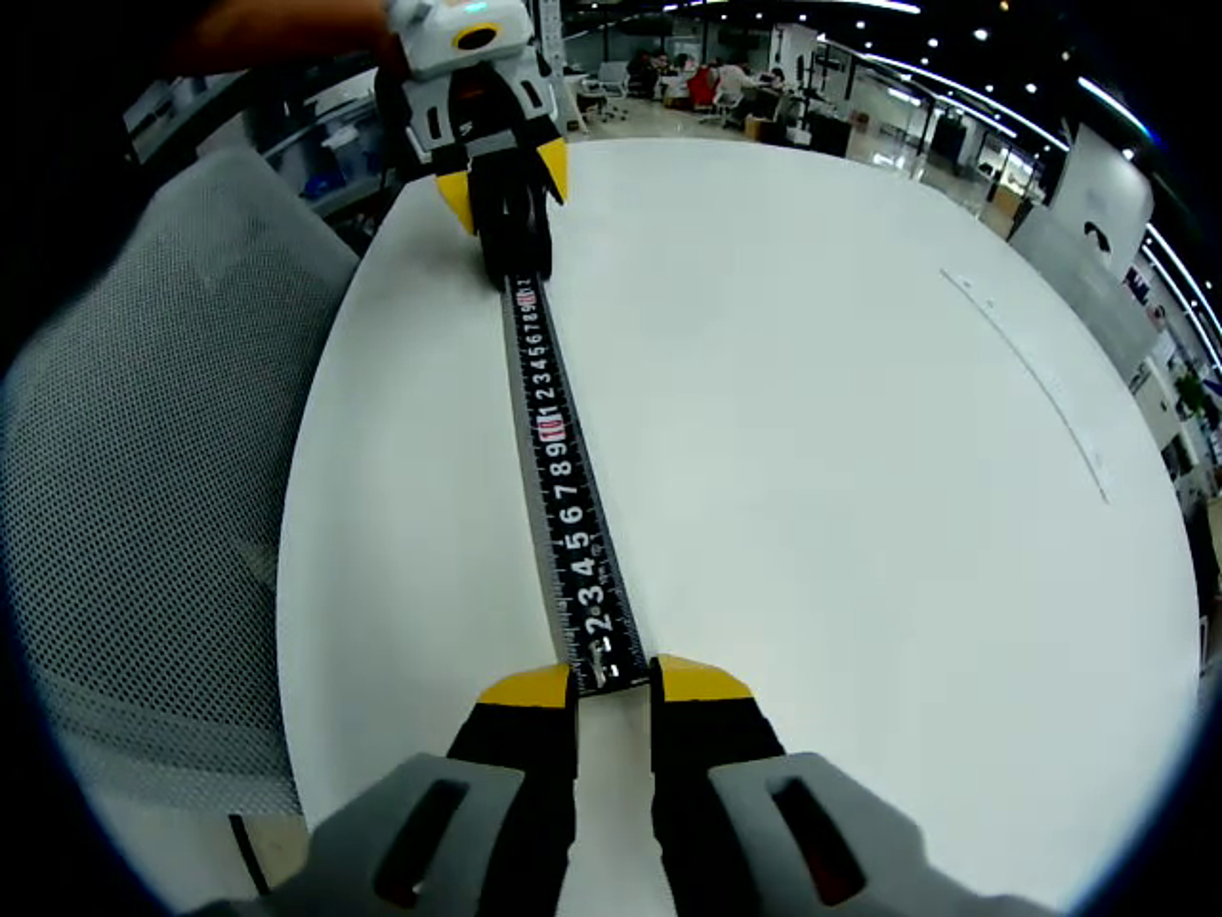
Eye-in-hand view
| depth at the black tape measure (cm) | 13 |
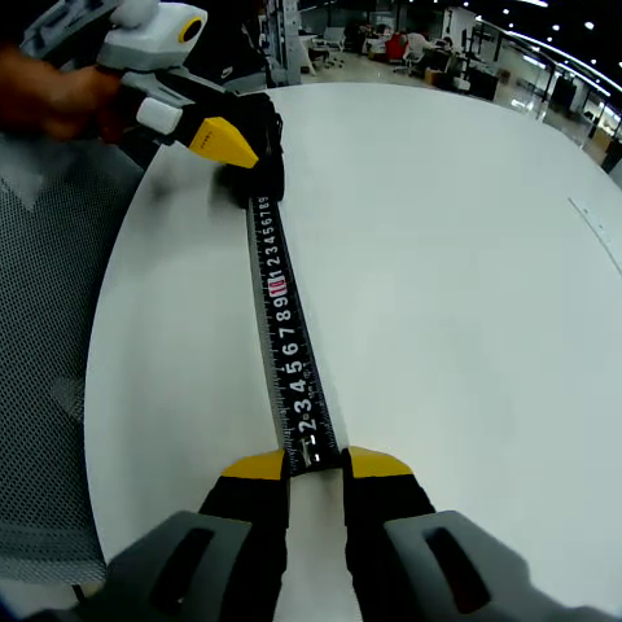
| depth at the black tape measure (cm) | 13 |
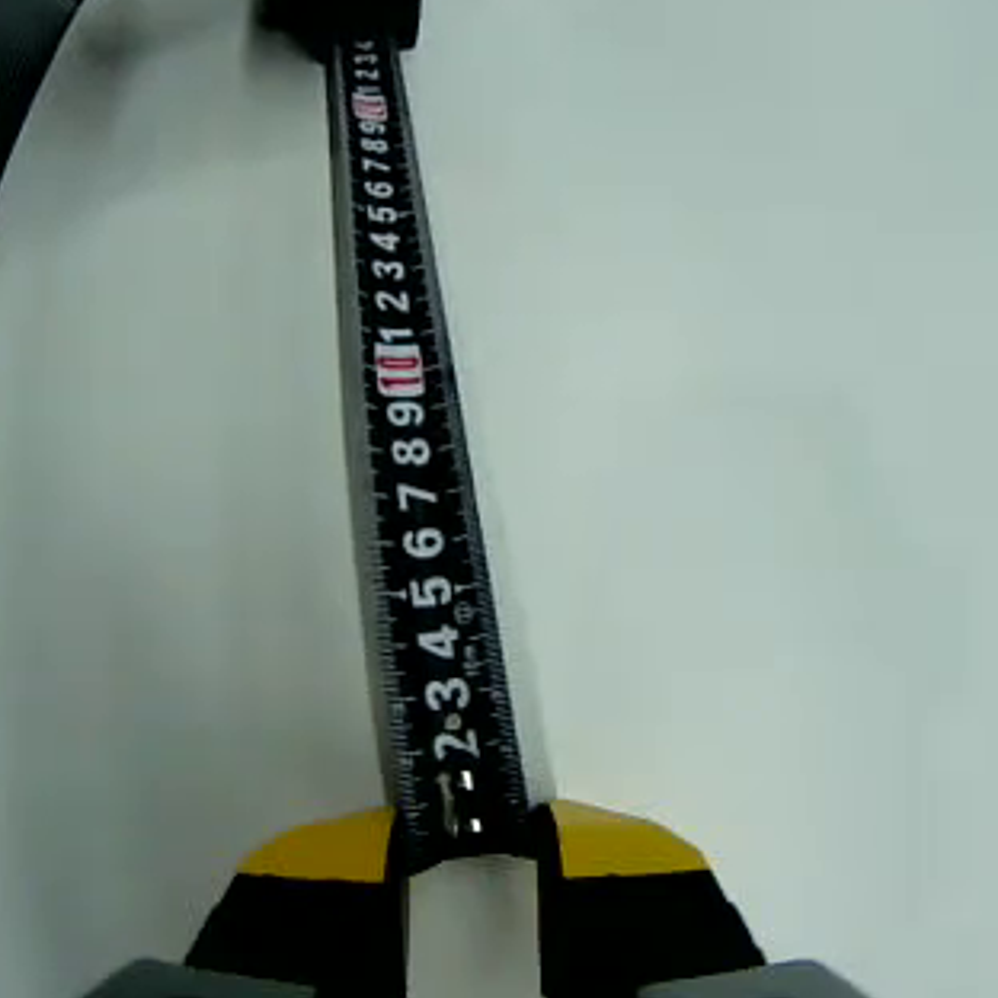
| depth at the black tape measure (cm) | 11 |
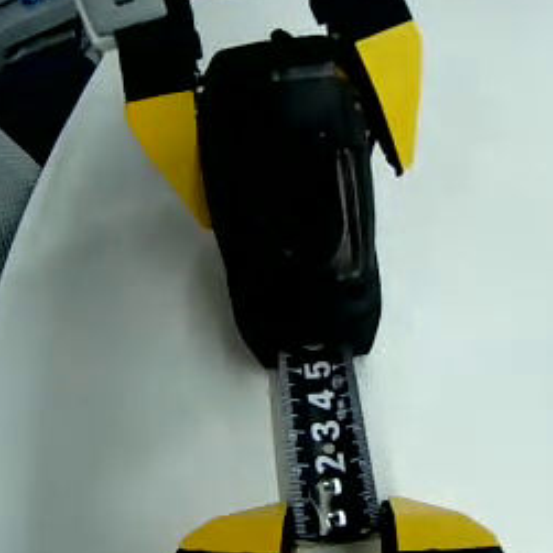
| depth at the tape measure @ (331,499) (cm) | 11 |
